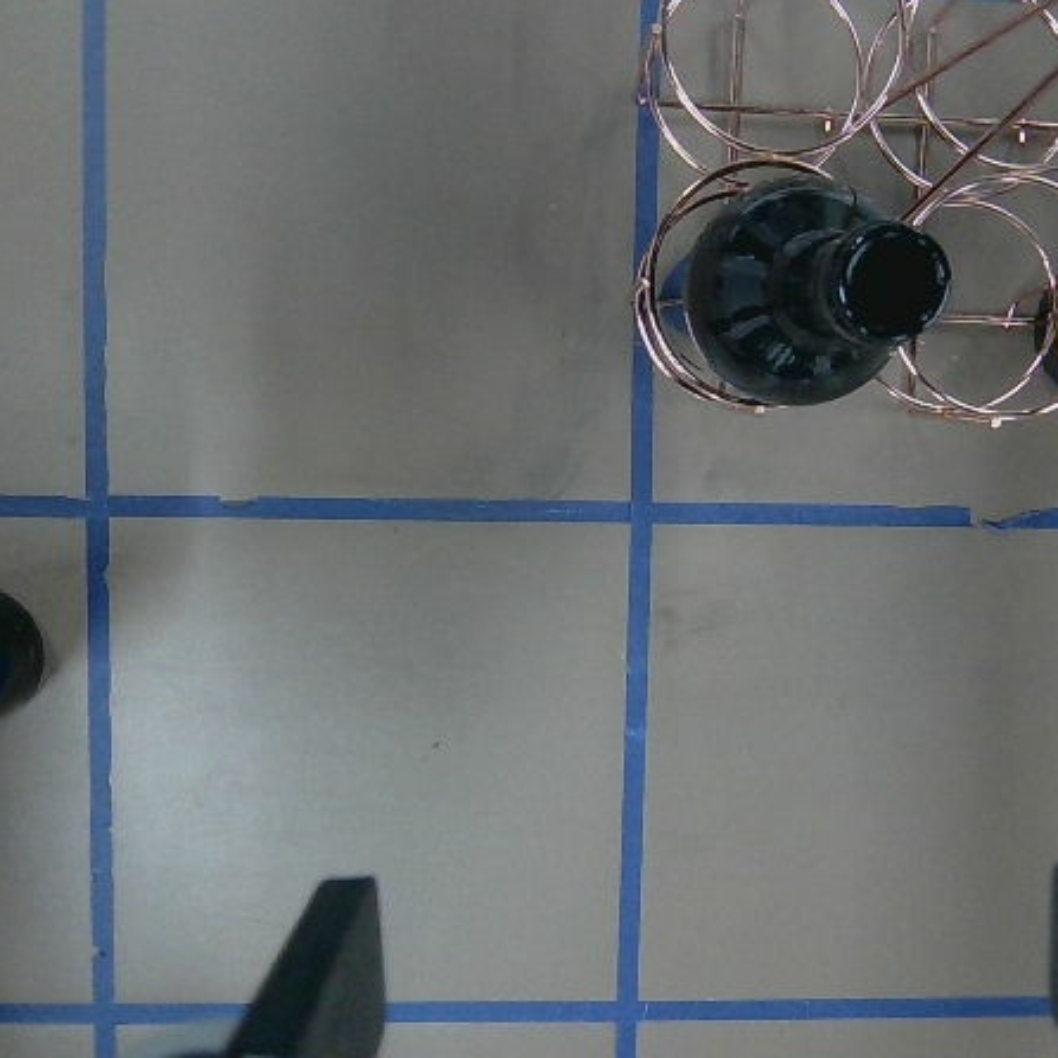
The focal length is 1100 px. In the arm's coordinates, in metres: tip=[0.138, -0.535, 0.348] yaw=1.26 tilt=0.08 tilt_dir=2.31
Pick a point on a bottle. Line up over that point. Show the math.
Bottle: pixel (807, 285)
Going straight down, the gripper lands at: (626, 597)
Error right in the picture ≈ 0.039 m
Error up in the picture ≈ 0.107 m
Picture right, in the arm's axes = (cos(yaw), sin(yaw)) = (cos(1.26), sin(1.26)) = (0.306, 0.952)
Picture up, in the arm's axes = (-sin(yaw), cos(yaw)) = (-0.952, 0.306)
Move = error right × picture right + error up × picture up = 0.039 × (0.306, 0.952) + 0.107 × (-0.952, 0.306) = (-0.090, 0.070) m
Goal = tip + move = (0.138, -0.535) + (-0.090, 0.070) = (0.048, -0.465) m
Distance to move = √((-0.090)² + 0.070²) = 0.114 m
Lined up to begin with (within 0.02 m)? 0.114 ≥ 0.02, so no
